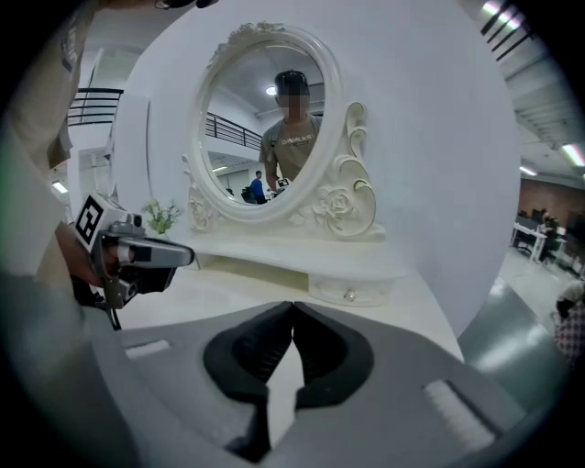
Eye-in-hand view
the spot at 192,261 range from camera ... 16.8 cm
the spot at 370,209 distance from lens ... 29.1 cm
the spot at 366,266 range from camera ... 22.9 cm
